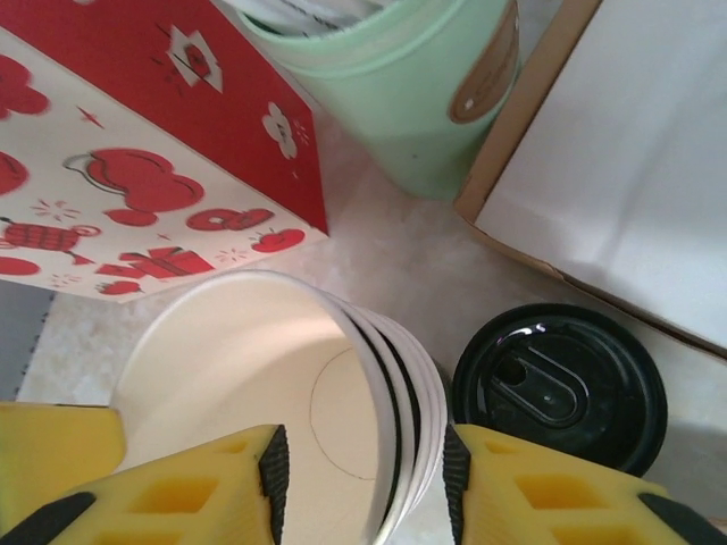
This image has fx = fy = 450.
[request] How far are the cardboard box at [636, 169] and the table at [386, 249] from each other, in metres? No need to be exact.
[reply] About 0.15m.
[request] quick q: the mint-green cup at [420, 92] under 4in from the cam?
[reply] No
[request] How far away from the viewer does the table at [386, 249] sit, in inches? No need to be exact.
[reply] I'd estimate 12in.
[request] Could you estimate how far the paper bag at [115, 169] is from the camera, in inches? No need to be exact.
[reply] I'd say 8in.
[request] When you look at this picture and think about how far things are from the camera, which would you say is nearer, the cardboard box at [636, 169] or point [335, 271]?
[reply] The cardboard box at [636, 169] is the nearer one.
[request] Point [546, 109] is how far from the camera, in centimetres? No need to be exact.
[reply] I'd say 25cm.
